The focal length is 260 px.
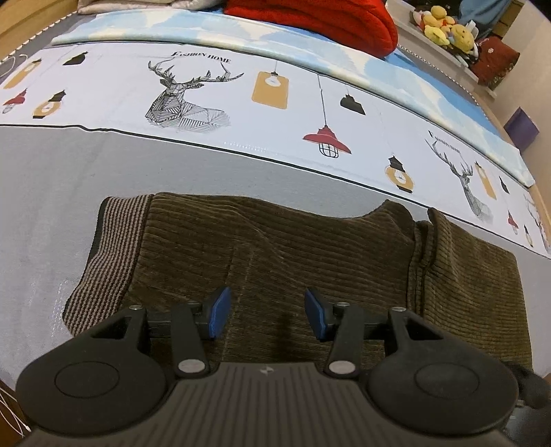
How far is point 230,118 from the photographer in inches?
13.07

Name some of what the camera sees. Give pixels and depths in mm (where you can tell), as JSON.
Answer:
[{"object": "shelf", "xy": [430, 51], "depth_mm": 880}, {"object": "red blanket", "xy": [320, 20], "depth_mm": 569}, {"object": "bed", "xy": [41, 192]}, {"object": "lamp-printed sheet", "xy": [240, 113], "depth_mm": 343}]

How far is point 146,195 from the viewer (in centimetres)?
18.9

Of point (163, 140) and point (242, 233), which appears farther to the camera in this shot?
point (163, 140)

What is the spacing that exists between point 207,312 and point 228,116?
303 mm

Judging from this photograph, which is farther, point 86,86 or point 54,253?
point 86,86

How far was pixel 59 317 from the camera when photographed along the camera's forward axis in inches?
6.37

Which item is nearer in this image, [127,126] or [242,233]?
[242,233]

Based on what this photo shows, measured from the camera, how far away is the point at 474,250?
278mm

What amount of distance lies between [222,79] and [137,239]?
33.4cm

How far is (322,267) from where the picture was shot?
0.237 m

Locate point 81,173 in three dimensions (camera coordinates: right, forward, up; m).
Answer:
(-0.220, 0.233, 0.063)

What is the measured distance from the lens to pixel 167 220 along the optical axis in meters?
0.183

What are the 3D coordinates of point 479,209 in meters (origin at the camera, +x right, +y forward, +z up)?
(0.446, 0.414, 0.039)

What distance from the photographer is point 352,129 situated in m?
0.399

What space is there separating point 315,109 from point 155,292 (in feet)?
1.225

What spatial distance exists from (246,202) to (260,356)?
0.435ft

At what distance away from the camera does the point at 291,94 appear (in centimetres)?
40.3
